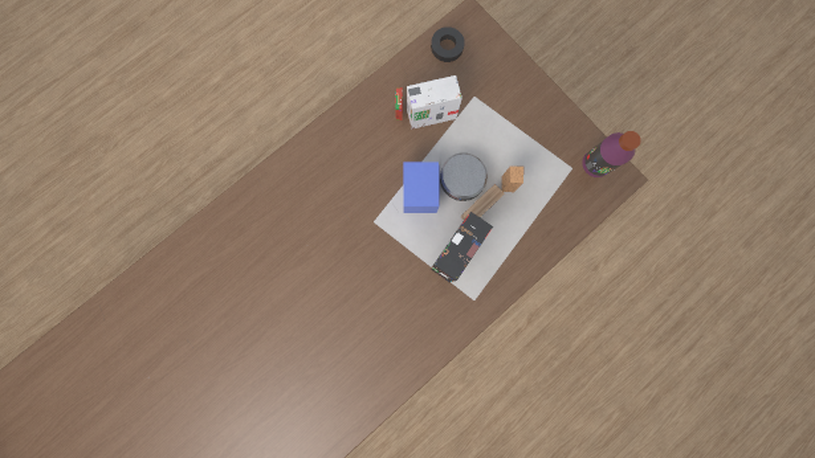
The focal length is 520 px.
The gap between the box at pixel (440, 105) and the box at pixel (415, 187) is 84 mm.
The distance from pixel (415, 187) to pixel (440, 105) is 148 mm.
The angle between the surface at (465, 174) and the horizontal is 0 deg.
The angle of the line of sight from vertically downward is 7 deg.
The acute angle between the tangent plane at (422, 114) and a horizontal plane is 90 deg.
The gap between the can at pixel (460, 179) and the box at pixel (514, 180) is 31 mm.
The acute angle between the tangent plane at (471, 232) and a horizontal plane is 0 deg.
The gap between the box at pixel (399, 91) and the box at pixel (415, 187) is 101 mm.
